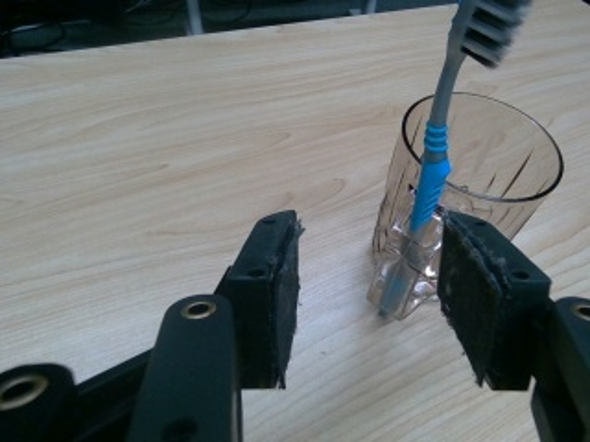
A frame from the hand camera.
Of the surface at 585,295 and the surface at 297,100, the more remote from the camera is the surface at 297,100.
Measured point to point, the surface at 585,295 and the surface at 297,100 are 271 mm apart.
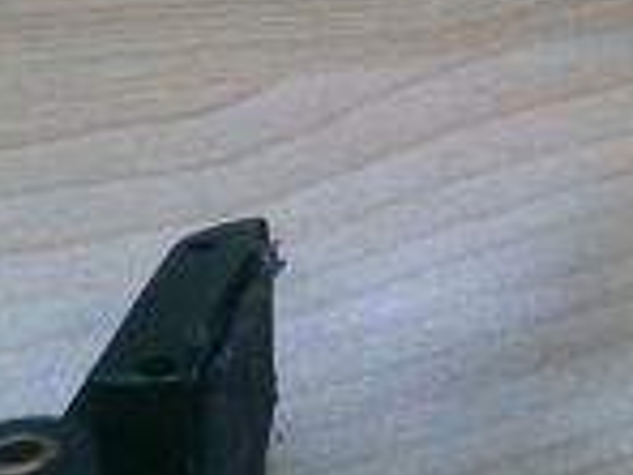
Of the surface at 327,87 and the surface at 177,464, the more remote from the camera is the surface at 327,87.
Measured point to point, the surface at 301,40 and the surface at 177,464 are 94 mm apart.
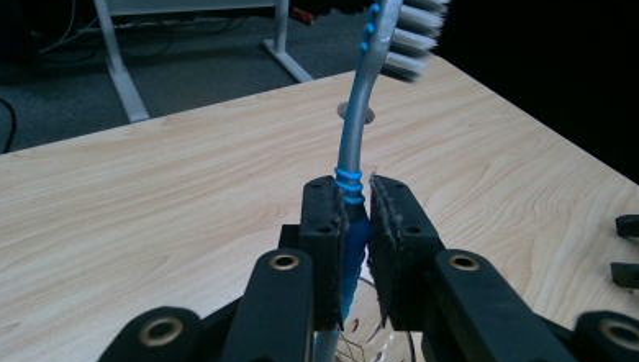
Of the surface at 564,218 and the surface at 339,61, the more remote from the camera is the surface at 339,61.
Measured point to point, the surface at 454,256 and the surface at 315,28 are 2306 mm apart.
